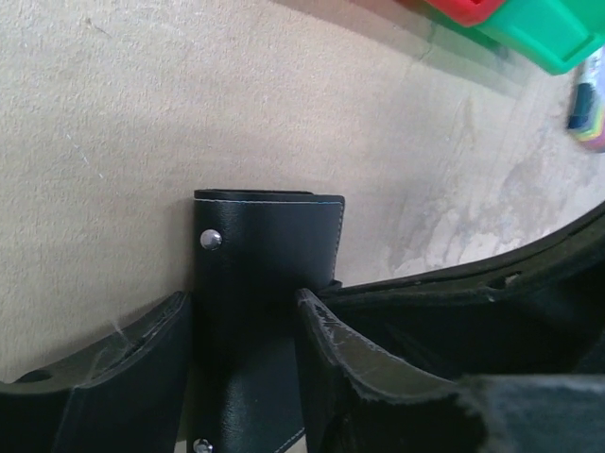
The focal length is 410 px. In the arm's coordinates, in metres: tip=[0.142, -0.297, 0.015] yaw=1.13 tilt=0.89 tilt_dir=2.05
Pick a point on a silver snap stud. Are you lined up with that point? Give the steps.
Silver snap stud: pixel (210, 236)
Going straight down, the gripper lands at: (241, 298)
Offset right in the picture ≈ -0.014 m
Offset up in the picture ≈ 0.025 m
Picture right, in the arm's axes = (cos(yaw), sin(yaw)) = (cos(1.13), sin(1.13)) = (0.427, 0.904)
Picture up, in the arm's axes = (-sin(yaw), cos(yaw)) = (-0.904, 0.427)
Move = offset right * picture right + offset up * picture up = -0.014 * (0.427, 0.904) + 0.025 * (-0.904, 0.427) = (-0.029, -0.002) m
New position = tip + move = (0.142, -0.297) + (-0.029, -0.002) = (0.113, -0.299) m
Distance to move = sqrt((-0.029)^2 + (-0.002)^2) = 0.029 m
Lined up (within 0.02 m)? 0.029 >= 0.02, so no
